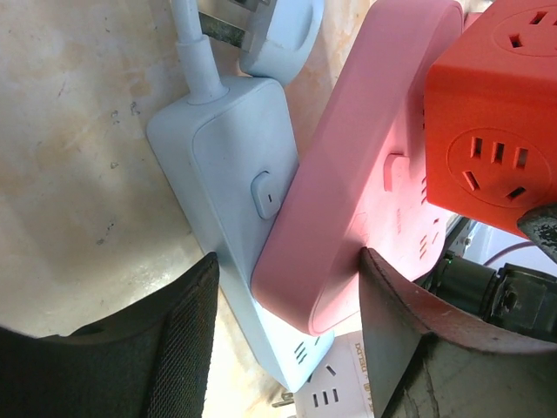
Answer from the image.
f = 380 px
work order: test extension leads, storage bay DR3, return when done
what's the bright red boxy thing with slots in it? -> a block of power sockets
For this image, determine the depth of the pink socket strip at (350,175). -> The camera is 5.0 inches from the pink socket strip at (350,175).
Is pixel (344,268) farther from the camera than pixel (547,285), or is it the other way around? -> Pixel (547,285) is farther.
From where this photo was taken, how far away is the pale blue strip at (227,165)? -> 4.7 inches, roughly.
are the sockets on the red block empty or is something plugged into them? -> the red block's sockets that can be seen facing the camera look empty.
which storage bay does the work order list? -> bay DR3
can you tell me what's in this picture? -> a close-up of a gripper's dark jaws around a pink power strip, with pale blue, white and red socket blocks around it on a mottled, light-coloured surface.
Depth of pixel (261,113) from the viewer? -> Looks like 4.9 inches.
